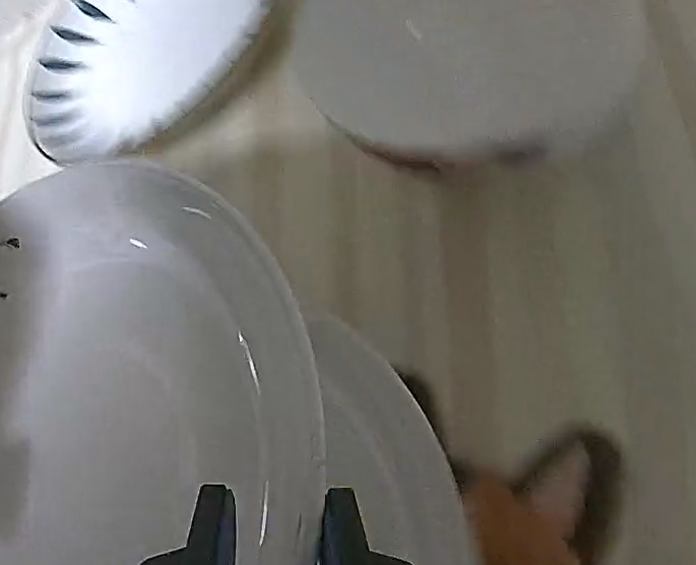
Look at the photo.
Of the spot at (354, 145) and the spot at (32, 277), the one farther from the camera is the spot at (354, 145).
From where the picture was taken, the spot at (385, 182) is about 24 cm away.
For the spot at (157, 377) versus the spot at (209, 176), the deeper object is the spot at (209, 176).
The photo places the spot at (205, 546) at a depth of 9 cm.
